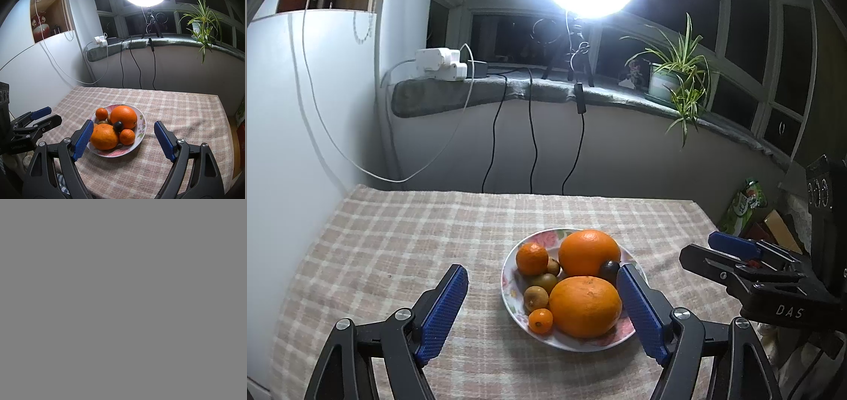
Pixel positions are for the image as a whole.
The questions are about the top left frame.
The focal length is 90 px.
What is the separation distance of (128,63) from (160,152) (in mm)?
453

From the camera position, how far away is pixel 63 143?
0.214 ft

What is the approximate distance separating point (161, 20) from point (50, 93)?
130.0 cm

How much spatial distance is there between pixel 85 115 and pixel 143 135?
0.250 metres

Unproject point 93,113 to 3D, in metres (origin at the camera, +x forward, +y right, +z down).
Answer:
(0.355, -0.116, 0.063)

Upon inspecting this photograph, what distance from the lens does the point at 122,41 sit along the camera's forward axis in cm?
48.2

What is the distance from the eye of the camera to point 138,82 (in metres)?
0.547

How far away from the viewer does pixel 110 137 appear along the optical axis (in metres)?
0.190

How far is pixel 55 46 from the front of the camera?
40.1cm

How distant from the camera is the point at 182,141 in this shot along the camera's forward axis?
68mm

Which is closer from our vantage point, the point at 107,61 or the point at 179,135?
the point at 179,135

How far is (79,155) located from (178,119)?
277 mm

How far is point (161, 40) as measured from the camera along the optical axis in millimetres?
353

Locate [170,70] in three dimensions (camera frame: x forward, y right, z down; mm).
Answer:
(416, 235, -132)

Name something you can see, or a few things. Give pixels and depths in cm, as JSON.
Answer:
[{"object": "floral white plate", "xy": [142, 122], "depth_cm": 24.0}, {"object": "dark plum", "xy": [118, 126], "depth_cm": 20.7}]

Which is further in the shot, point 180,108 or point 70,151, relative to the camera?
point 180,108

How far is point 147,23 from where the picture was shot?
37.3 cm

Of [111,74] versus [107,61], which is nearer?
[107,61]
